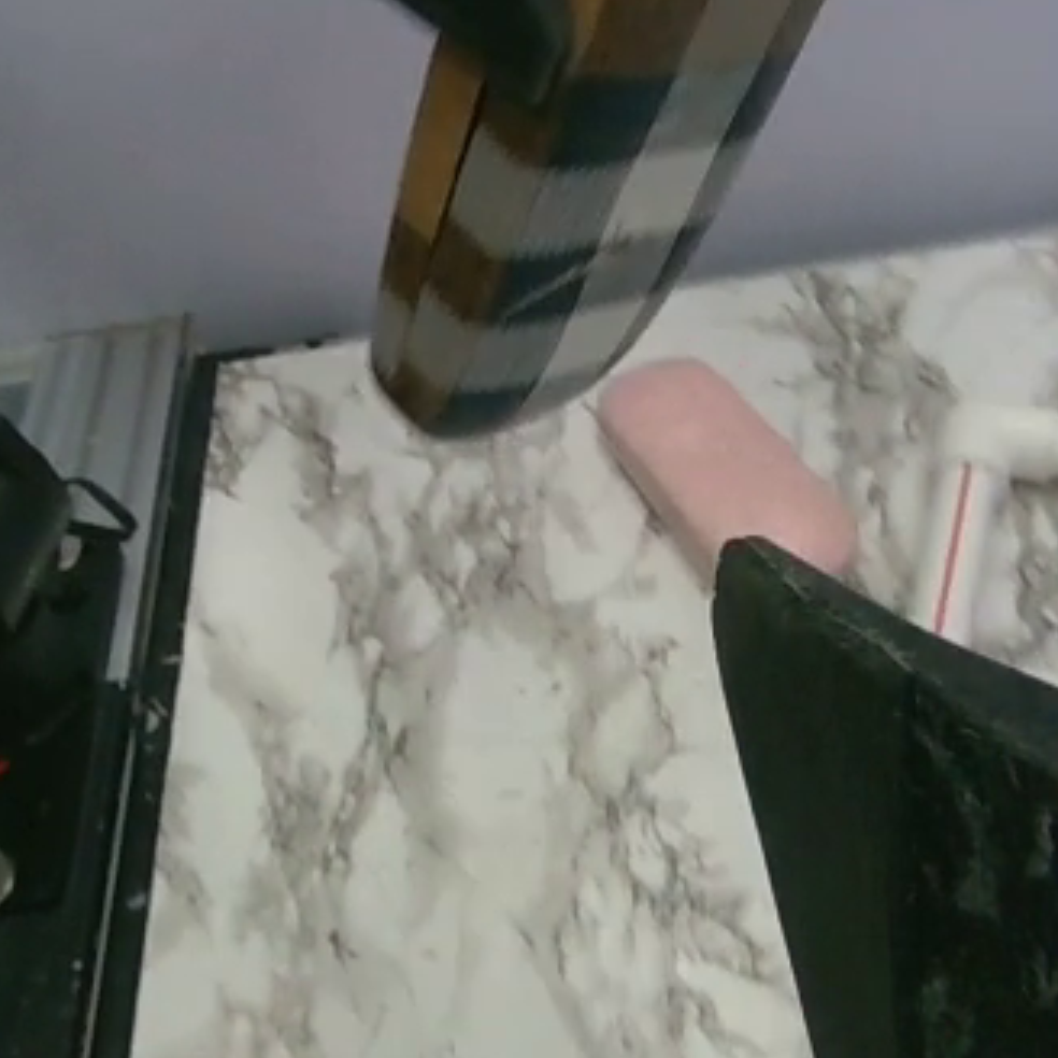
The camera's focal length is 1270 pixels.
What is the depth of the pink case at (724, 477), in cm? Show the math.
True size ≈ 6.7 cm
Edges: (668, 531), (776, 429)
Size in pixels = √((776 − 668)² + (531 − 429)²) = 149 px
Depth = focal length × true size / size in pixels = 1270 × 6.7 / 149 = 57.1 cm
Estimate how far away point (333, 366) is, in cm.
73.0
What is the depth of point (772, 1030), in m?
0.41
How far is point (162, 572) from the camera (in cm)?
63.0
